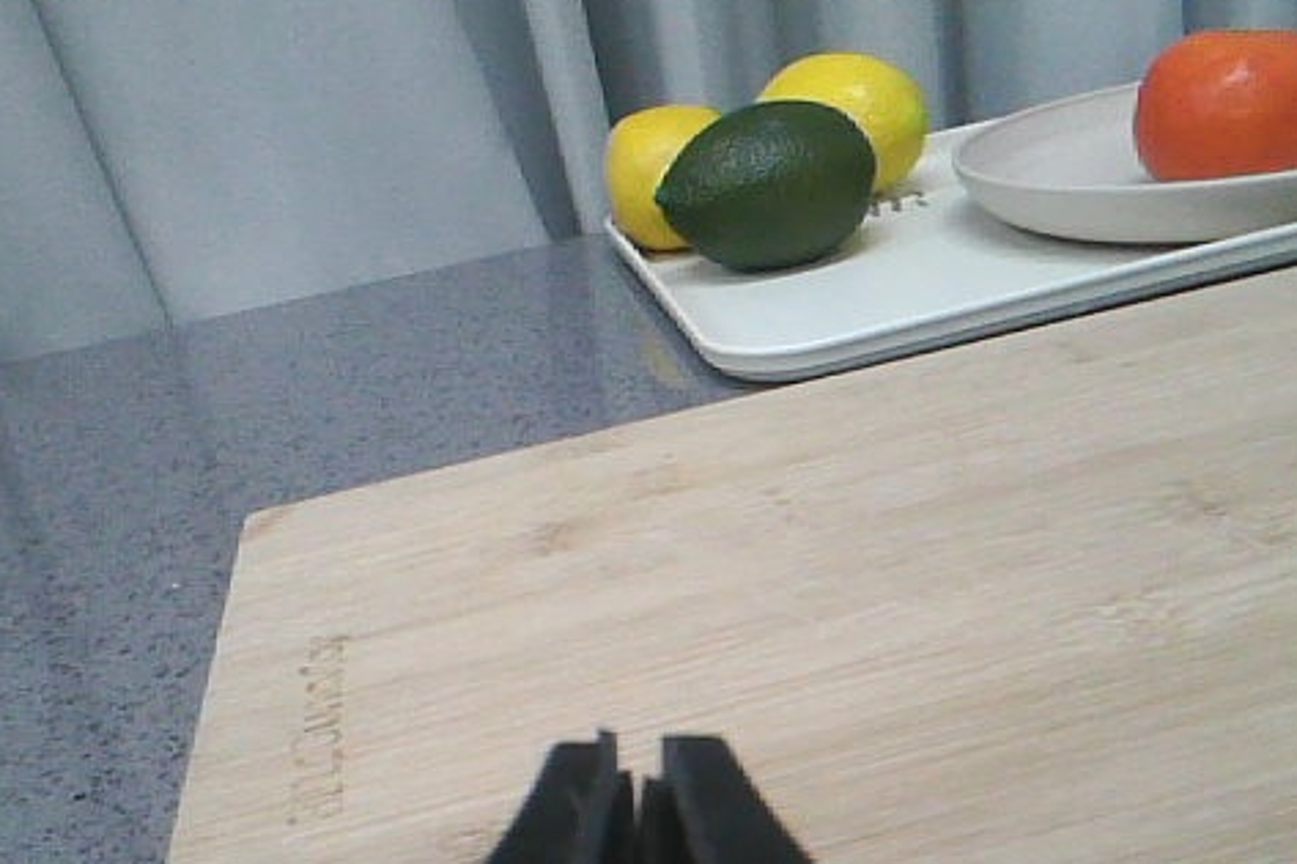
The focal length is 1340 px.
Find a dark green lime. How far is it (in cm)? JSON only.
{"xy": [763, 190], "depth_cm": 50.9}
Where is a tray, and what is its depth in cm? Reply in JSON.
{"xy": [936, 272], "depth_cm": 50.2}
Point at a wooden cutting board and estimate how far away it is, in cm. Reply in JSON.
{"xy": [1092, 626], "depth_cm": 24.6}
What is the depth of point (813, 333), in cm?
46.4
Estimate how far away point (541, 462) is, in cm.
36.8
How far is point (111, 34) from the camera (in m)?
0.604
